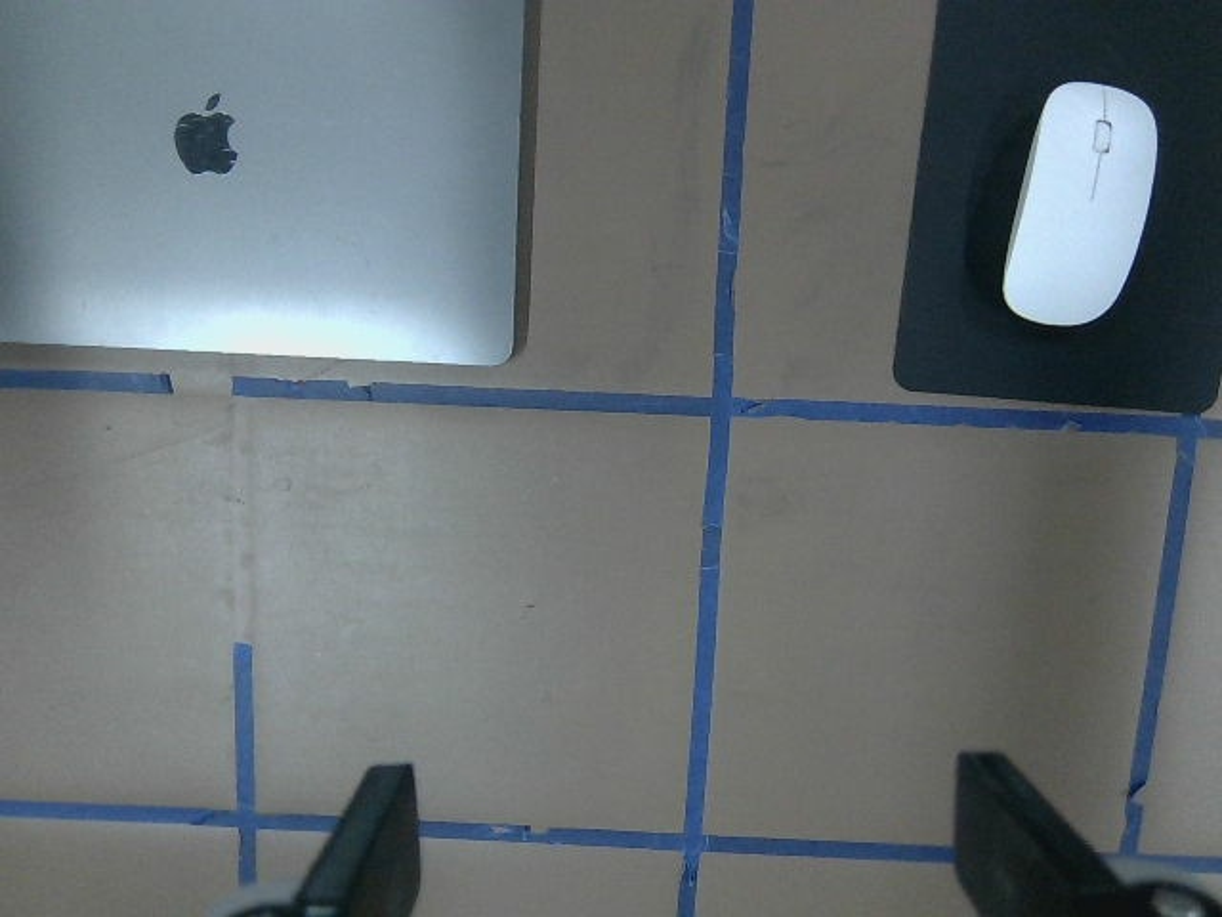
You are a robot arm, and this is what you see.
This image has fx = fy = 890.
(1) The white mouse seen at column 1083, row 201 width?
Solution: Probably around 0.060 metres.
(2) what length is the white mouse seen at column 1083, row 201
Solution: Best guess, 0.111 metres.
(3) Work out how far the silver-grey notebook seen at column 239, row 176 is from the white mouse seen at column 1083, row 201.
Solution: Estimated: 0.401 metres.
